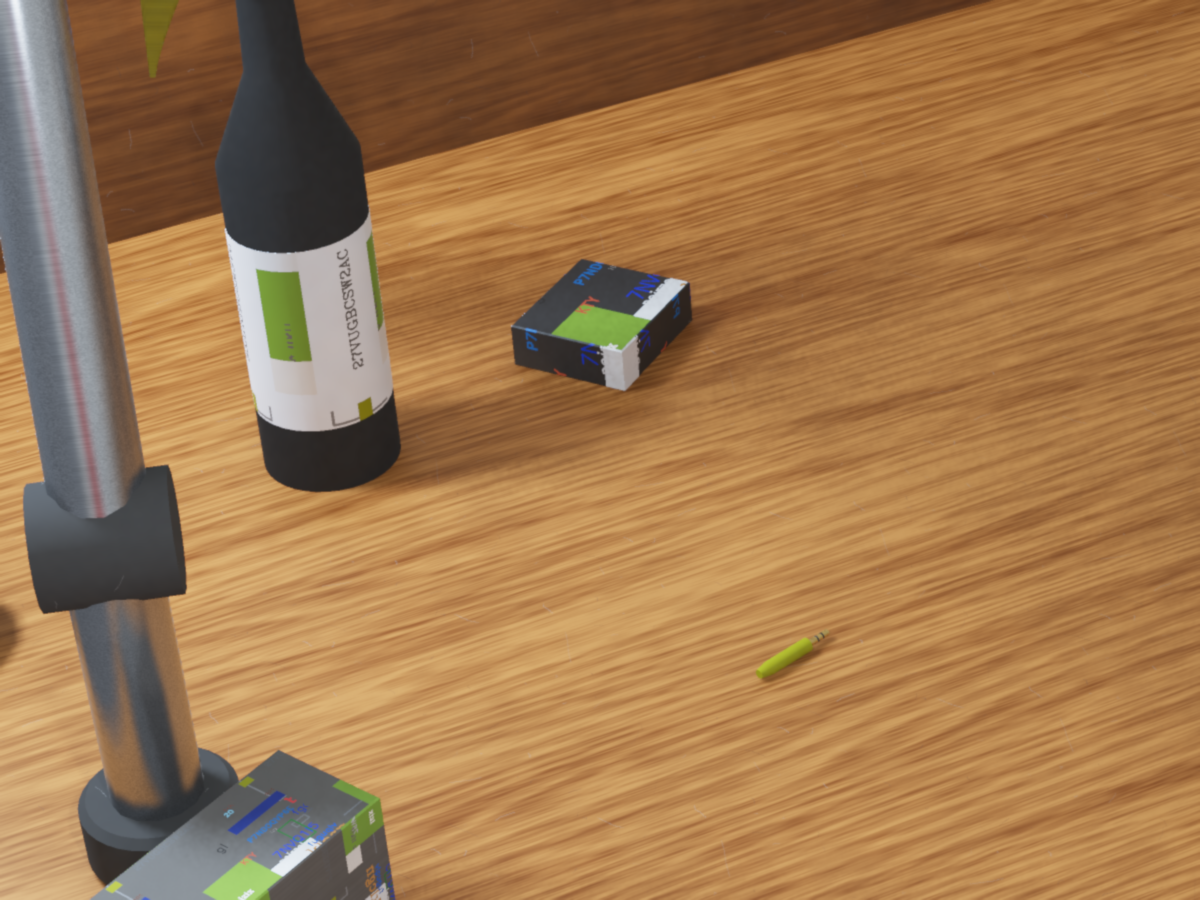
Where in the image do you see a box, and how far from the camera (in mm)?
(602, 324), 1711 mm

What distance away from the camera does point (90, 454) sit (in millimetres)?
1272

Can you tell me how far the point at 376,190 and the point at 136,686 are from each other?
65.2 centimetres

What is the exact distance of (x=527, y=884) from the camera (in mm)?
1367

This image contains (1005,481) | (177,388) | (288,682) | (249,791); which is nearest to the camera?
(249,791)

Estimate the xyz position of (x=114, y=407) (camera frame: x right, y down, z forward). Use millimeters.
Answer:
(-204, -18, 1272)

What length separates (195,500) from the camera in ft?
5.391

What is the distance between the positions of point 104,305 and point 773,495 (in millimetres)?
465

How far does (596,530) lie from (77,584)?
0.378 metres

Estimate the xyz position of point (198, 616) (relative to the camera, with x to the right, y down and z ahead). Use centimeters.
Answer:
(-20.6, 8.6, 155.5)

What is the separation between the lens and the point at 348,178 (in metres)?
1.553

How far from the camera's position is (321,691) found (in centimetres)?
149.6

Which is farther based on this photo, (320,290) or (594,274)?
(594,274)

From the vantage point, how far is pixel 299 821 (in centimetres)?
130.4

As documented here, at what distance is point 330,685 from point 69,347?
0.304 metres

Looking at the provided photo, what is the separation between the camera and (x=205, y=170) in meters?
2.015

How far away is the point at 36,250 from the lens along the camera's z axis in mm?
1240

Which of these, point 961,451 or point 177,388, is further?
point 177,388
